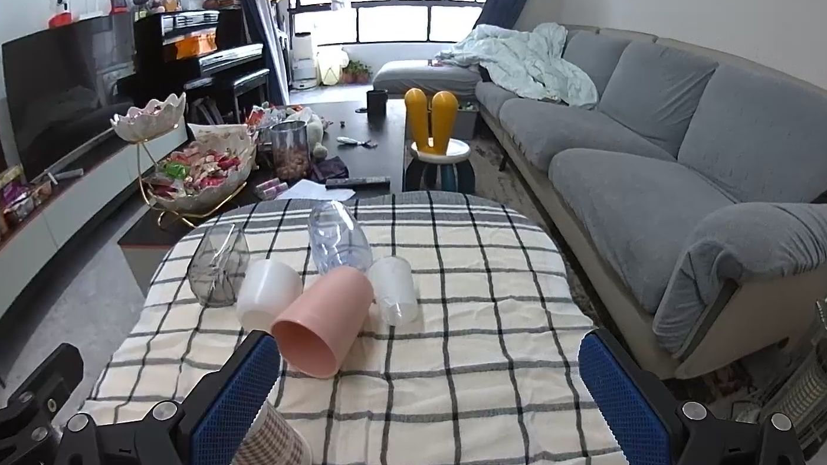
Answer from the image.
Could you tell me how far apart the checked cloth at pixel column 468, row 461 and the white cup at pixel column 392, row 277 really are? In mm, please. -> About 203 millimeters apart.
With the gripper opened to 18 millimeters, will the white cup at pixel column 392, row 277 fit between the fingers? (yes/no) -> No.
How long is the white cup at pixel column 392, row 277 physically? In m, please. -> 0.075 meters.
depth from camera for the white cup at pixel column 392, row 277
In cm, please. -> About 38.3 centimeters.
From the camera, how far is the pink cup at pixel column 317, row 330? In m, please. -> I'd say 0.285 meters.
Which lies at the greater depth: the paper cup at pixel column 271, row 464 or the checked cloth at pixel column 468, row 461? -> The checked cloth.
